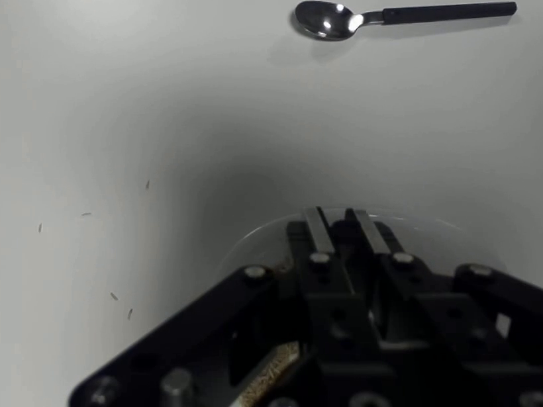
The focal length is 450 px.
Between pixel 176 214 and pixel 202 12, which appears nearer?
pixel 176 214

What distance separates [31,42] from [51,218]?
0.609 feet

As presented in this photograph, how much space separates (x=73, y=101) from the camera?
15.71 inches

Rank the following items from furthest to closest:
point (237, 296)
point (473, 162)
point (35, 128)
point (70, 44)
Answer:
point (70, 44) > point (35, 128) > point (473, 162) > point (237, 296)

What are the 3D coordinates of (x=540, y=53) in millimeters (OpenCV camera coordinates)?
(225, -127, 390)

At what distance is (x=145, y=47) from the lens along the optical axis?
0.413 metres

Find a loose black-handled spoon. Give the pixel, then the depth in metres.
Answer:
(427, 16), 0.402 metres

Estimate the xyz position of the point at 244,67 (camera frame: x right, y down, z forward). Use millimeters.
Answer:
(-24, -122, 401)

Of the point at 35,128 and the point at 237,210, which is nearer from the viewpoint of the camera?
the point at 237,210

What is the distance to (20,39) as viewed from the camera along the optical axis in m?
0.424

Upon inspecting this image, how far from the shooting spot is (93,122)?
0.391m

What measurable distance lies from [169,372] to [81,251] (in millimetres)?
297

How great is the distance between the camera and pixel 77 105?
397 millimetres

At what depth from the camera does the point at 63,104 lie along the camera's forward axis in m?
0.399

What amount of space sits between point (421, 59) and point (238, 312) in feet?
1.153

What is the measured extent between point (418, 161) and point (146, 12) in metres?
0.287

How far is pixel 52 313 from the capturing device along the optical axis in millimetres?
341

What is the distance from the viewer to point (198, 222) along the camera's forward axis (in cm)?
35.8
